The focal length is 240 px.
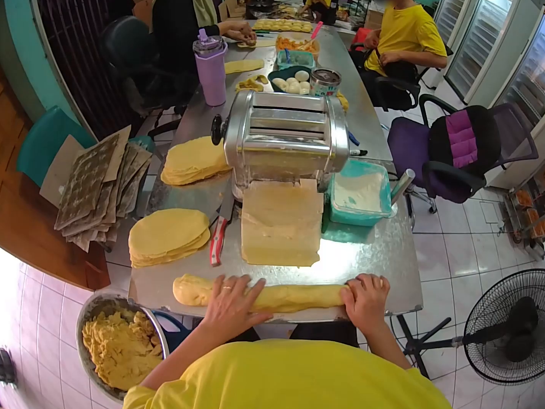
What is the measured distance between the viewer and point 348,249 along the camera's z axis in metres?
0.53

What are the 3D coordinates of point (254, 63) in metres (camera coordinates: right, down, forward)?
(-0.089, -0.620, 0.899)

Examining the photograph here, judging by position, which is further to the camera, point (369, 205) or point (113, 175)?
point (113, 175)

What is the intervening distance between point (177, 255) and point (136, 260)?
0.338ft

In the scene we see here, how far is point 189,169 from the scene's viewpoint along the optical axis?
565mm

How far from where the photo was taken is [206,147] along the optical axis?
23.20 inches

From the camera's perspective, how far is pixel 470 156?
71.5 centimetres

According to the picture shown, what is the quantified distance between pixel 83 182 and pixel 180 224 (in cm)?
57.3

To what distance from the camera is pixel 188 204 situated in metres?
0.56

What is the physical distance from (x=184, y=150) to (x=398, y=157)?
0.88m

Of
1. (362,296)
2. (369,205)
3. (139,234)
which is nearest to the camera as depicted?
(362,296)

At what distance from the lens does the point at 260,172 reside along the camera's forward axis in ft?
1.69

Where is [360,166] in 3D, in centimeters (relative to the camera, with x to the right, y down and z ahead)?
(21.7, -9.3, 54.6)

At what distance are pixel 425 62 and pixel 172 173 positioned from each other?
124.1cm

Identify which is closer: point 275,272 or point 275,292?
point 275,292

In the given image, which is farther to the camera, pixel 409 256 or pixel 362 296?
pixel 409 256

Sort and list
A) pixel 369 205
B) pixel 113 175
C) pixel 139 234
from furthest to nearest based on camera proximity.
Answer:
pixel 113 175, pixel 369 205, pixel 139 234

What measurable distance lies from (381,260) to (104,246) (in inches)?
51.58

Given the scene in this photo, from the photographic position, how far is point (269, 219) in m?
0.50

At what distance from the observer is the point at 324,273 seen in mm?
493

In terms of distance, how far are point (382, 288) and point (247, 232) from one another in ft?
1.02

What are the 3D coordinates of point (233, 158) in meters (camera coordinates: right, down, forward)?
(-0.071, -0.081, 0.411)

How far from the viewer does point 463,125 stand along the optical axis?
83.3 cm
